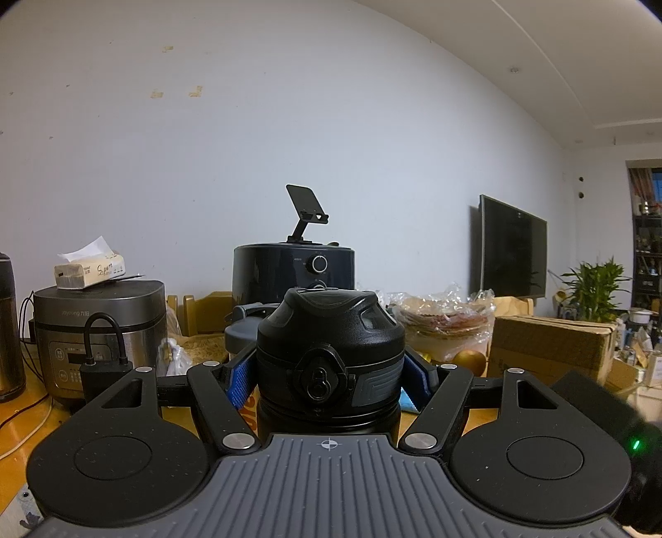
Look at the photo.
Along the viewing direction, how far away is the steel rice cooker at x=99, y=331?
Its depth is about 35.2 cm.
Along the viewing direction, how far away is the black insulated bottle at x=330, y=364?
Its depth is about 9.8 cm.
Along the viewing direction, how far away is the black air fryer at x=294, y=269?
Its depth is about 58.4 cm.
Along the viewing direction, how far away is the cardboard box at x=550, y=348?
Its depth is about 41.5 cm.
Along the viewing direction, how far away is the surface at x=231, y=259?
Its depth is about 95.4 cm.
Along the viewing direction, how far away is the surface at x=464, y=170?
Its depth is about 147.6 cm.
